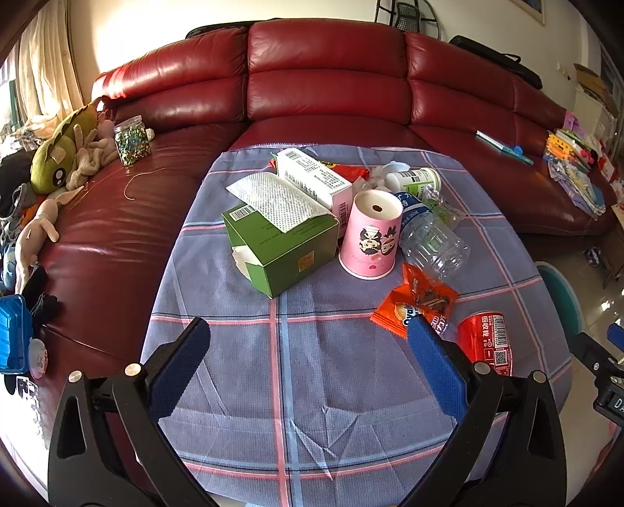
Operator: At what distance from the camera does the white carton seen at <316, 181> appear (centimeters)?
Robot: I'd say 27.0 cm.
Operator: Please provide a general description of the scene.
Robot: A cloth-covered table stands in front of a curved red leather sofa in a living area. Assorted packaging and containers are gathered on the table, while soft toys and other belongings lie on the sofa. Dark gripper fingers are visible in the foreground.
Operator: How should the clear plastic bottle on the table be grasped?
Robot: It should be gripped gently around its body, as the thin plastic may deform under pressure.
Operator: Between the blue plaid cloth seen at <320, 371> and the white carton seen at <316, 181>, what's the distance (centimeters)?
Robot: ~20.4 cm
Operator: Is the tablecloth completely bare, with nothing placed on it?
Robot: No, several items are resting on the tablecloth.
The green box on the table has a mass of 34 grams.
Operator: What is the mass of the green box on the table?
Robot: 34 grams
